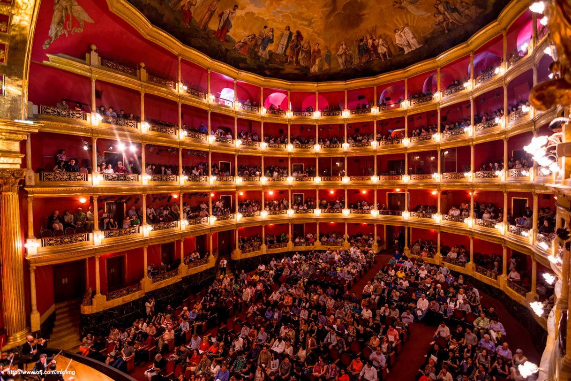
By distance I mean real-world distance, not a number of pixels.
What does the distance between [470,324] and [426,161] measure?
14.1 m

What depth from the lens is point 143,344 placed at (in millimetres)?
11211

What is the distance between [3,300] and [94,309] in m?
3.23

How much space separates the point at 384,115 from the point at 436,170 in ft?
19.2

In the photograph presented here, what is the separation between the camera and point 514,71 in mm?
13570

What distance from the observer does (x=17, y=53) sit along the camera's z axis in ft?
33.8

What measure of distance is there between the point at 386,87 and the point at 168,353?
23.9 metres

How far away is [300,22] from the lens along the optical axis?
65.4 feet

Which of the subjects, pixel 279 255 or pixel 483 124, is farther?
pixel 279 255

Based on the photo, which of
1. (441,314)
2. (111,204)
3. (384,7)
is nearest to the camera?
(441,314)

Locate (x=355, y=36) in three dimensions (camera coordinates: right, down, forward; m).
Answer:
(5.22, -11.46, 20.75)

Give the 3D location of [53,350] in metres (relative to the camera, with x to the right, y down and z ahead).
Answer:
(-8.51, 5.86, 10.21)

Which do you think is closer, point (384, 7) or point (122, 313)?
point (122, 313)

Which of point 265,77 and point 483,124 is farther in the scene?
point 265,77

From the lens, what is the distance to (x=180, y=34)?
661 inches

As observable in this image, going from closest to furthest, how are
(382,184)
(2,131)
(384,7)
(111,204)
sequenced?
1. (2,131)
2. (111,204)
3. (384,7)
4. (382,184)

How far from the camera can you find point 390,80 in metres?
22.1

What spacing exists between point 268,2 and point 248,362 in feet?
65.9

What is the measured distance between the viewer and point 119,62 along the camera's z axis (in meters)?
15.0

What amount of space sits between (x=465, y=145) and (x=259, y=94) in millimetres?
15968

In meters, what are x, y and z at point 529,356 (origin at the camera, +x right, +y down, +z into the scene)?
(8.65, 5.89, 9.88)

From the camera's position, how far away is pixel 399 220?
21312 mm

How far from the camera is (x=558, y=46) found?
10.6 feet
